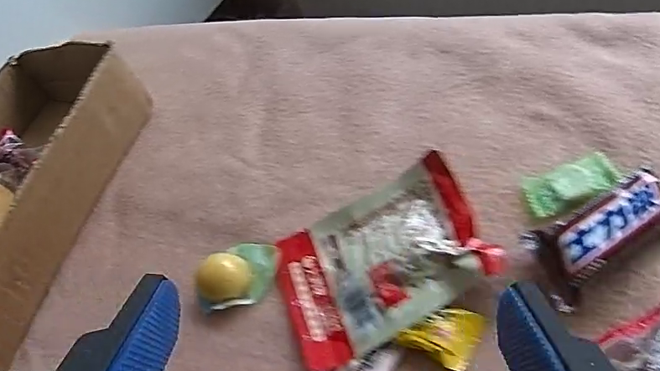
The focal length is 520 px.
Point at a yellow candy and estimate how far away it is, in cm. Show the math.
Pixel: (226, 276)
Edge pixels: (195, 283), (253, 269)
Size in pixels = sqrt((253 - 195)^2 + (283 - 269)^2) = 60 px
True size: about 3.0 cm
Depth = focal length * true size / size in pixels = 520 * 3.0 / 60 = 26.0 cm
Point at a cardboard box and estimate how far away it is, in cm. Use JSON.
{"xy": [29, 99], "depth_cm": 41.7}
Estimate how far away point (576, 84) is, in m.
0.26
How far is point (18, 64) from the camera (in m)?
0.40
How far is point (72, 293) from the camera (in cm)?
28.7
